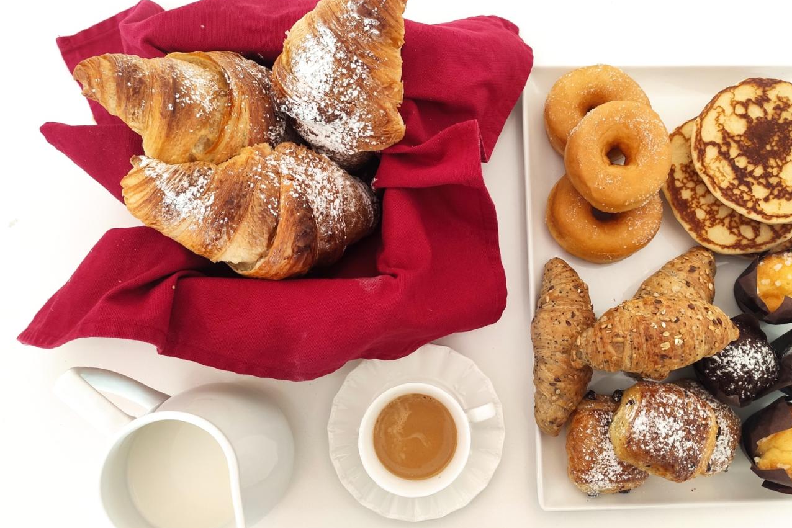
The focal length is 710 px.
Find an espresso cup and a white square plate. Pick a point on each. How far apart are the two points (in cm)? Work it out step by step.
Espresso cup: pixel (453, 463), depth: about 49.8 cm
White square plate: pixel (628, 276), depth: about 56.4 cm
Offset in the image plane: about 19.0 cm
Depth offset = 56.4 - 49.8 = 6.6 cm
Straight-line distance = sqrt(offset in the image plane^2 + depth offset^2) = sqrt(19.0^2 + 6.6^2) = 20.1 cm
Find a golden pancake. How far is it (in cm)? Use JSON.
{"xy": [770, 151], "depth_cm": 55.0}
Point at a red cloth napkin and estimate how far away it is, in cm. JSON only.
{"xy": [371, 277], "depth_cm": 49.3}
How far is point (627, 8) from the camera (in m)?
0.592
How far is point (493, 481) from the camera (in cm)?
54.9
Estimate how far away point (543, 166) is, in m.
0.572
